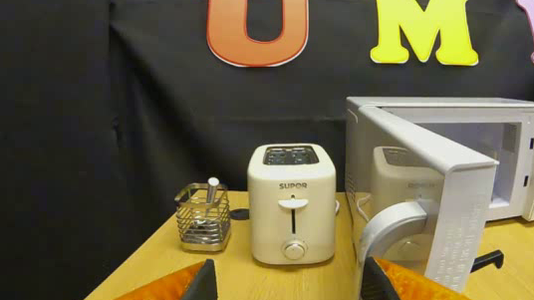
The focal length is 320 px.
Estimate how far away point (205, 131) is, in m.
0.837
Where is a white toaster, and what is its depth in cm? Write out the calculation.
Position in the image: (290, 166)
Endpoints: (249, 205), (336, 202)
Size in pixels = √((336 - 249)² + (205 - 202)²) = 87 px
Physical size ≈ 11.9 cm
Depth = focal length × physical size / size in pixels = 320 × 11.9 / 87 = 43.8 cm
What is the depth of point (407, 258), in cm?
17.4
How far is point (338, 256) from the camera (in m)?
0.455
